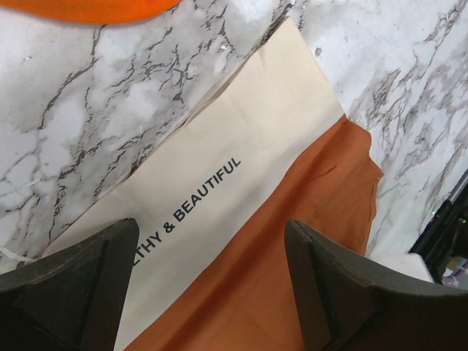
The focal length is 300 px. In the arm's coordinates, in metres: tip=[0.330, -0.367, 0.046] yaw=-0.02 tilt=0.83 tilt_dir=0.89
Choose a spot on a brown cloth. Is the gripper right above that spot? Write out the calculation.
Brown cloth: pixel (234, 320)
Spot straight below the gripper: (185, 212)
Offset right in the image ≈ 0.033 m
Offset up in the image ≈ -0.084 m
Image right, in the arm's axes = (cos(yaw), sin(yaw)) = (cos(-0.02), sin(-0.02)) = (1.000, -0.020)
Image up, in the arm's axes = (-sin(yaw), cos(yaw)) = (0.020, 1.000)
Move = offset right · image right + offset up · image up = 0.033 · (1.000, -0.020) + (-0.084) · (0.020, 1.000) = (0.031, -0.085) m
New position = tip + move = (0.330, -0.367) + (0.031, -0.085) = (0.361, -0.452) m
Distance to move = √(0.031² + (-0.085)²) = 0.090 m
Lined up (within 0.02 m)? 0.090 ≥ 0.02, so no
